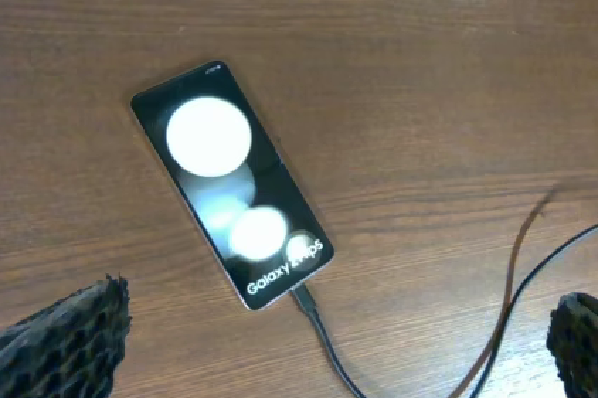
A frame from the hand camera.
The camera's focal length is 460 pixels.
Compared with the jaws, is the phone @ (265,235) on the left or the right?
Answer: left
how far do I still have to push forward to be even with the phone
Answer: approximately 18.6 centimetres
